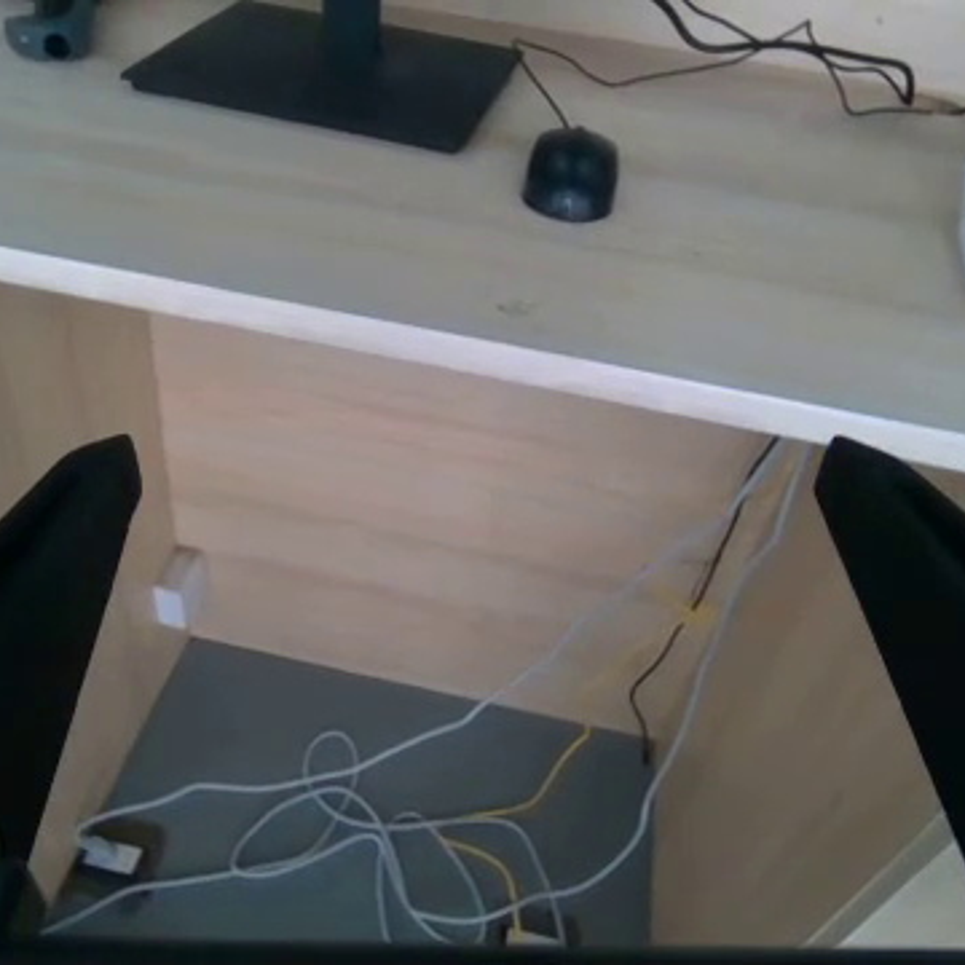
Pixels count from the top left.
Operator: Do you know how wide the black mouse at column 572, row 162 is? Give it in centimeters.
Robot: about 4.7 centimeters
